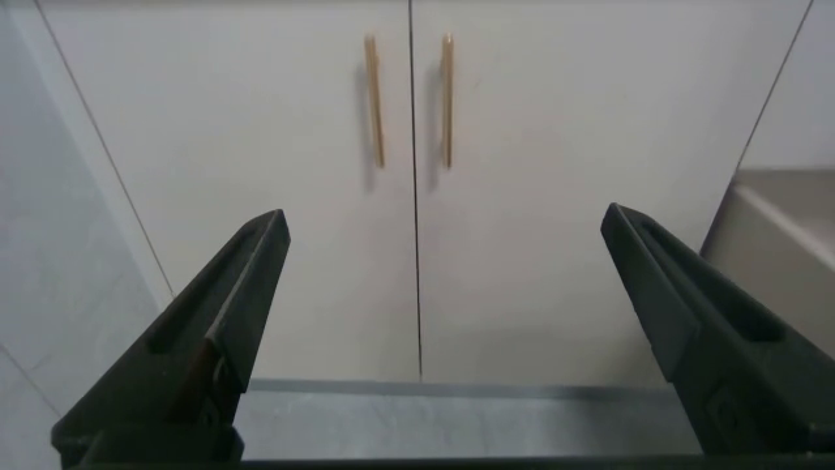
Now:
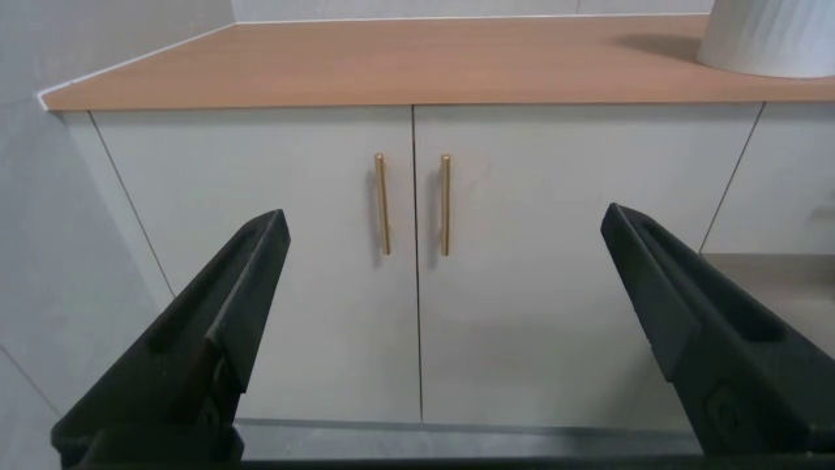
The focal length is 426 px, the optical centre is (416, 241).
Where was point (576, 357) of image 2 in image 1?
[591, 302]
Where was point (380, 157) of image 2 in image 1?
[371, 41]
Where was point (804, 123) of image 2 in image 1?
out of view
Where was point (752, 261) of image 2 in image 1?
[795, 181]
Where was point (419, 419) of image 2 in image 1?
[418, 379]
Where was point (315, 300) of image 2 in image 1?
[301, 232]
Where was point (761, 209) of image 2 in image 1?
[810, 112]
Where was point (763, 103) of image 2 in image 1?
out of view
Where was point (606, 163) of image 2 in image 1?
[631, 52]
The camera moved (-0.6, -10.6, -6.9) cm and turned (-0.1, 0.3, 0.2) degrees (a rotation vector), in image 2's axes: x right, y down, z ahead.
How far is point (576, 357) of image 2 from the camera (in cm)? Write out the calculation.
Match in image 1: (591, 302)
Lens distortion: small
Corrected for the turn = (591, 302) rotated by (0.1, -0.3, -0.2) degrees = (589, 301)
Shift in y = 301 - 357 = -56 px
Pixels from centre = 301 - 241 = 60 px
Depth = (focal length * move down - pixels from centre * move ahead) / shift = (426 * (-10.6) - 60 * (-6.9)) / (-56) = (-4515.6 - (-414)) / (-56) = -4101.6 / (-56) = 73.2 cm
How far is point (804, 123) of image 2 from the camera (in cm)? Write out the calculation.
Match in image 1: out of view, so can't triangulate
Depth ≈ 47.5 cm
